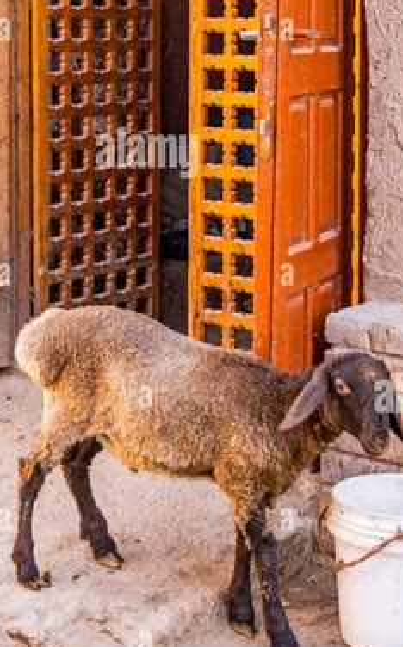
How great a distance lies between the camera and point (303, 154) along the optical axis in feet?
18.2

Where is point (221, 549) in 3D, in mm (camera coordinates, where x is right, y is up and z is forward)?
(71, -824, 5806)

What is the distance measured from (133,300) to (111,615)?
2.79 meters

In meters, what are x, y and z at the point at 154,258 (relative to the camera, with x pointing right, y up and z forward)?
(-0.24, 0.33, 8.01)

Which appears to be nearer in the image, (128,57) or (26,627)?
(26,627)

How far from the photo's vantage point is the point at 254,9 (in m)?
7.40

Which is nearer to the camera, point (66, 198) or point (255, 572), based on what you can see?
point (255, 572)

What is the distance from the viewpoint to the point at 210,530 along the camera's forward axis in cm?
591

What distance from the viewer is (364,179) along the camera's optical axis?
5.91m

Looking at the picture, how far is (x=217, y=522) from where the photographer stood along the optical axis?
5.95 m

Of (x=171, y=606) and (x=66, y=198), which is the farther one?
(x=66, y=198)

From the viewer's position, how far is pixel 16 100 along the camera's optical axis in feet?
23.1

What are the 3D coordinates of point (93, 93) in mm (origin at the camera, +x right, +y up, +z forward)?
(-520, 1111, 7507)

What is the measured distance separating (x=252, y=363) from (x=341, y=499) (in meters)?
0.56

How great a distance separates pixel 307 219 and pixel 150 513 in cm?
132

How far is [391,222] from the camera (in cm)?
585

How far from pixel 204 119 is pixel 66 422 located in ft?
5.94

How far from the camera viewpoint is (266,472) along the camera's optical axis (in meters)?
5.16

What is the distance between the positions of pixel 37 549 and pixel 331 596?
3.57 feet

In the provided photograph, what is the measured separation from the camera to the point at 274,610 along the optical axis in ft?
17.1

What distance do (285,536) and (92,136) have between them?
2.55 meters
